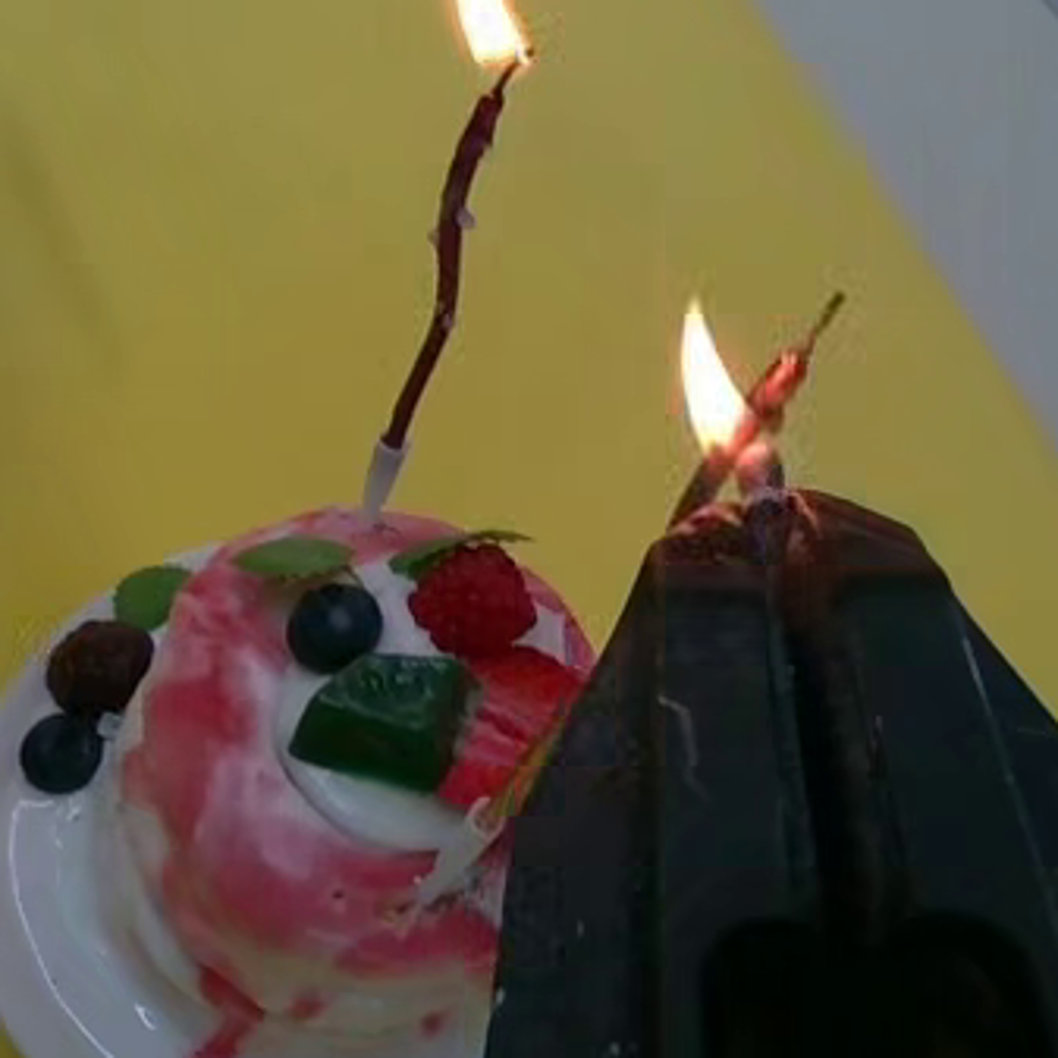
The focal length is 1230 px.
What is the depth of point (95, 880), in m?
0.214
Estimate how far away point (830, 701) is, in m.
0.071
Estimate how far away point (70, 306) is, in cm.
29.3
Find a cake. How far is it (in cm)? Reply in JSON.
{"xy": [293, 783], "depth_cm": 18.4}
